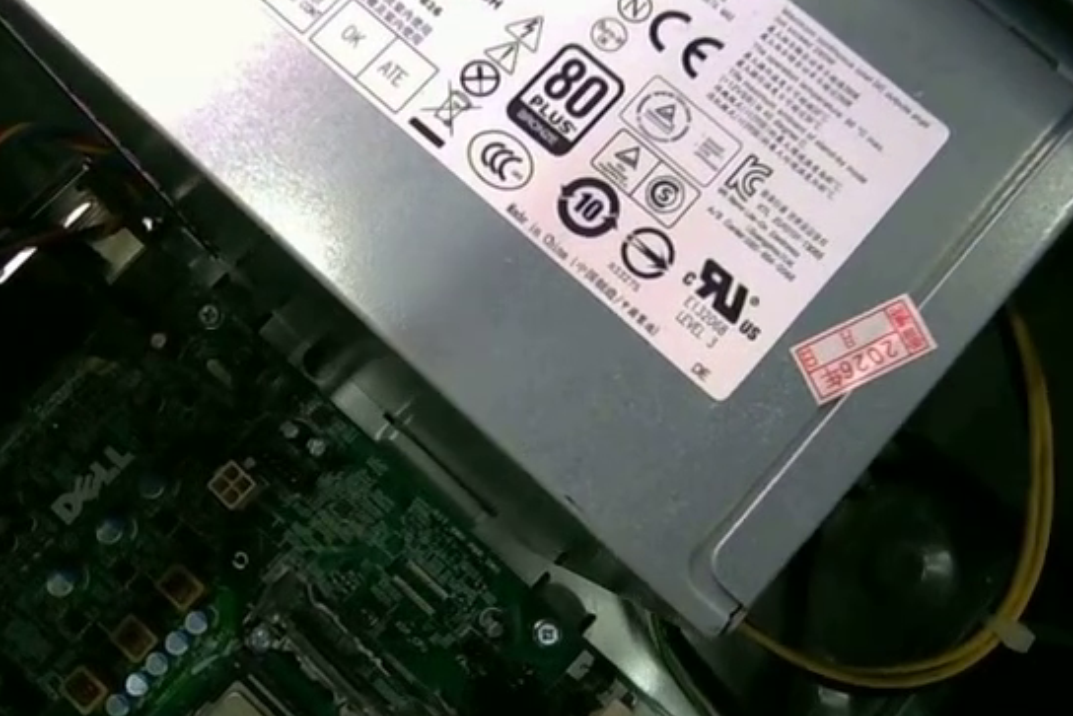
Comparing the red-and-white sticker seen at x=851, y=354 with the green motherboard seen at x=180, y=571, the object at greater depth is the green motherboard.
